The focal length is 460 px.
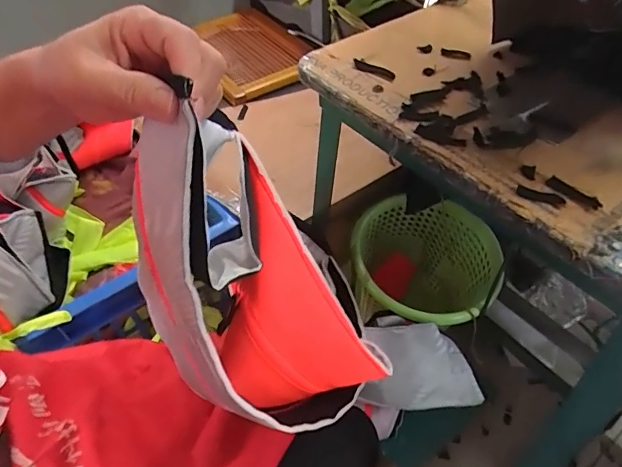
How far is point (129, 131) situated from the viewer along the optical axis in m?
0.855

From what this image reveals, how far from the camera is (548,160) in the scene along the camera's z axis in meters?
0.405

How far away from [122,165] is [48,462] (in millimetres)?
649

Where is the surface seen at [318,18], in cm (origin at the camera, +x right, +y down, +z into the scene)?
(1.6, -47.8, 103.1)

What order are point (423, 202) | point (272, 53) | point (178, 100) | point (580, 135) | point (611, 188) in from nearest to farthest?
point (178, 100) < point (611, 188) < point (580, 135) < point (423, 202) < point (272, 53)

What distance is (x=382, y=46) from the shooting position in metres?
0.550

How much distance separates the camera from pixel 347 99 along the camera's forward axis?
480 millimetres

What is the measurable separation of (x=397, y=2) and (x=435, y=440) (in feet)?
3.461

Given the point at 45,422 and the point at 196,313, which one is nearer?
the point at 196,313

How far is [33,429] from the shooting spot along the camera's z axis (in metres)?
0.326

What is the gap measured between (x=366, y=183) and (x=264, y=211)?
1.572ft

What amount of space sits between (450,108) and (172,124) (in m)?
0.309

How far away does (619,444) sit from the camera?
923 mm

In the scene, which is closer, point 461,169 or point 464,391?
point 461,169

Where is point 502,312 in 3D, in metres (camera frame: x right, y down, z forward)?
(0.414, 0.170, 1.001)

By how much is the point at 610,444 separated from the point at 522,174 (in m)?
0.807

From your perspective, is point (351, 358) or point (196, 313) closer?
point (196, 313)

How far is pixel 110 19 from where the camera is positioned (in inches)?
10.03

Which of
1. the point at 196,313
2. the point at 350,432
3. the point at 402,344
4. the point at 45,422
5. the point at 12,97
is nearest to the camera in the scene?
the point at 196,313

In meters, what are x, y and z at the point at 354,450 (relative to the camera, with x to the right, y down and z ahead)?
(0.050, 0.251, 0.538)

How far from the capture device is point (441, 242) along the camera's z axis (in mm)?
971

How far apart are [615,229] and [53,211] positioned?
70.8 cm

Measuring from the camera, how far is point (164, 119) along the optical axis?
24.4 cm
